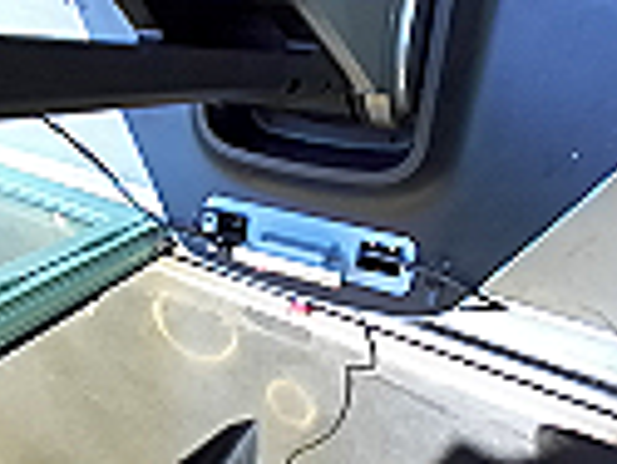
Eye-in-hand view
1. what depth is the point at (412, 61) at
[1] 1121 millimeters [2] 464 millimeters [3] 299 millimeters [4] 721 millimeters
[3] 299 millimeters
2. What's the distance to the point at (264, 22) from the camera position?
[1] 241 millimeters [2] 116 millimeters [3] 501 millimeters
[1] 241 millimeters
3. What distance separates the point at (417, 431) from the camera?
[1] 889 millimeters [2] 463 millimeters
[1] 889 millimeters
